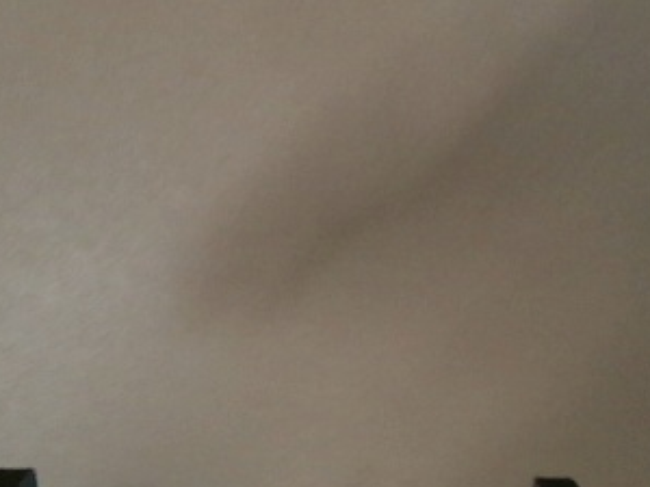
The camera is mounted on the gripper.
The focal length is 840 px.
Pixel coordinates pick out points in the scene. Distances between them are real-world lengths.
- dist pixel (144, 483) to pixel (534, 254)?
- Approximately 140 millimeters
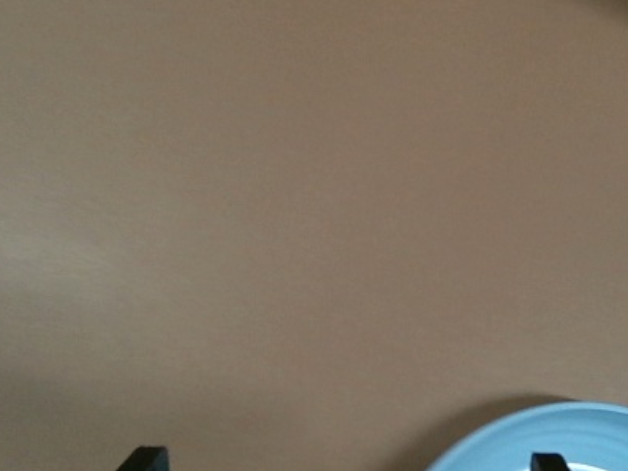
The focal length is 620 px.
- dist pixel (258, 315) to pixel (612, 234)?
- Approximately 189 millimeters
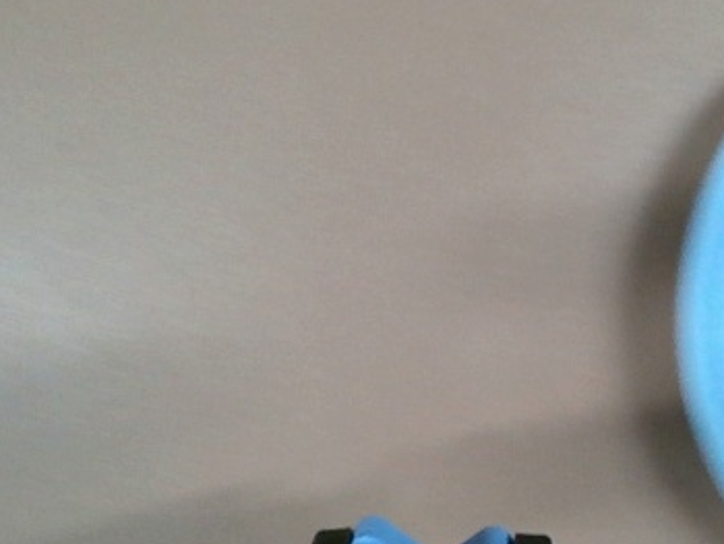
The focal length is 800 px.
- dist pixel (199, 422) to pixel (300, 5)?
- Approximately 130 millimeters
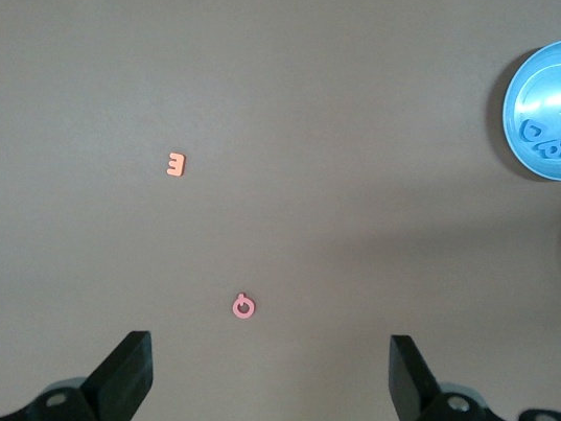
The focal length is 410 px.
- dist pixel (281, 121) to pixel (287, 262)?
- Approximately 211 millimeters
